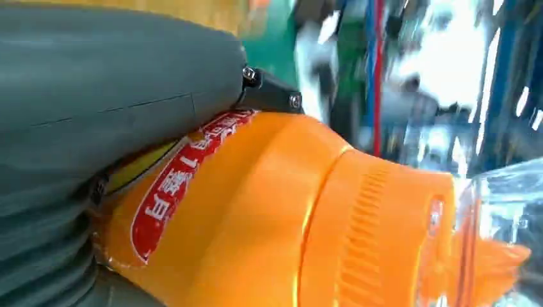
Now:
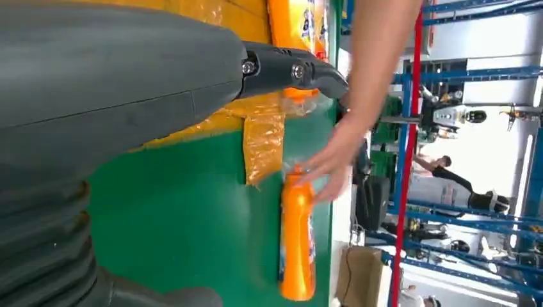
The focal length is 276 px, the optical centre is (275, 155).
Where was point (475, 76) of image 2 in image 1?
out of view
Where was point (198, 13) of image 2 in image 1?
out of view
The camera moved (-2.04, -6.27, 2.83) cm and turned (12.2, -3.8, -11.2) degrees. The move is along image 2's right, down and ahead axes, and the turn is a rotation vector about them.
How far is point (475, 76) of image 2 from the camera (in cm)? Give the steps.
In image 1: out of view, so can't triangulate
Depth by eye ≈ 173.2 cm
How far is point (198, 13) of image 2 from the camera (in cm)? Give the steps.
In image 1: out of view, so can't triangulate
Depth by eye ≈ 34.1 cm
